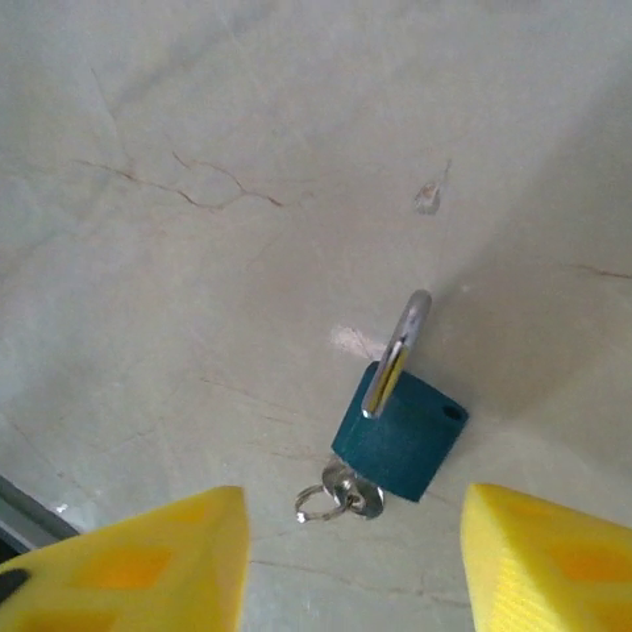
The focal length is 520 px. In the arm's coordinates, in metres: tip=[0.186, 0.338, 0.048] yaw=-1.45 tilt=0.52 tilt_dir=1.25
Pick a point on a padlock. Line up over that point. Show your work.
Padlock: at (400, 432)
Where the gripper would land: (405, 452)
Error right in the image ≈ -0.002 m
Error up in the image ≈ 0.004 m
Image right, in the arm's axes = (cos(yaw), sin(yaw)) = (cos(-1.45), sin(-1.45)) = (0.121, -0.993)
Image up, in the arm's axes = (-sin(yaw), cos(yaw)) = (0.993, 0.121)
Move = error right × image right + error up × image up = -0.002 × (0.121, -0.993) + 0.004 × (0.993, 0.121) = (0.004, 0.002) m
New position = tip + move = (0.186, 0.338) + (0.004, 0.002) = (0.190, 0.340) m
Distance to move = √(0.004² + 0.002²) = 0.004 m
Lined up before the move (within 0.02 m)? 0.004 < 0.02, so yes
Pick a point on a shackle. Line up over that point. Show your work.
Shackle: at (398, 349)
Where the gripper would land: (405, 452)
Error right in the image ≈ -0.002 m
Error up in the image ≈ 0.024 m
Image right, in the arm's axes = (cos(yaw), sin(yaw)) = (cos(-1.45), sin(-1.45)) = (0.121, -0.993)
Image up, in the arm's axes = (-sin(yaw), cos(yaw)) = (0.993, 0.121)
Move = error right × image right + error up × image up = -0.002 × (0.121, -0.993) + 0.024 × (0.993, 0.121) = (0.024, 0.005) m
New position = tip + move = (0.186, 0.338) + (0.024, 0.005) = (0.210, 0.343) m
Distance to move = √(0.024² + 0.005²) = 0.025 m
Lined up before the move (within 0.02 m)? 0.025 ≥ 0.02, so no
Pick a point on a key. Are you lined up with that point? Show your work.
Key: at (354, 497)
Where the gripper would land: (405, 452)
Error right in the image ≈ -0.018 m
Error up in the image ≈ -0.022 m
Image right, in the arm's axes = (cos(yaw), sin(yaw)) = (cos(-1.45), sin(-1.45)) = (0.121, -0.993)
Image up, in the arm's axes = (-sin(yaw), cos(yaw)) = (0.993, 0.121)
Move = error right × image right + error up × image up = -0.018 × (0.121, -0.993) + (-0.022) × (0.993, 0.121) = (-0.024, 0.015) m
New position = tip + move = (0.186, 0.338) + (-0.024, 0.015) = (0.162, 0.353) m
Distance to move = √((-0.024)² + 0.015²) = 0.028 m
Lined up (within 0.02 m)? 0.028 ≥ 0.02, so no
